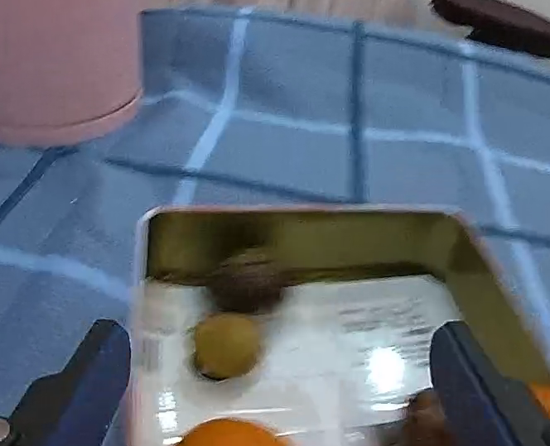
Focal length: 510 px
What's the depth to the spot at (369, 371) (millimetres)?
209 mm
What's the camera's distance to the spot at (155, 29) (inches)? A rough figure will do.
16 in
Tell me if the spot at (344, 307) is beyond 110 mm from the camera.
Yes
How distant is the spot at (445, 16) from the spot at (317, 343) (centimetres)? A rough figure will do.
204 cm
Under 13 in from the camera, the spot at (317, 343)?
Yes
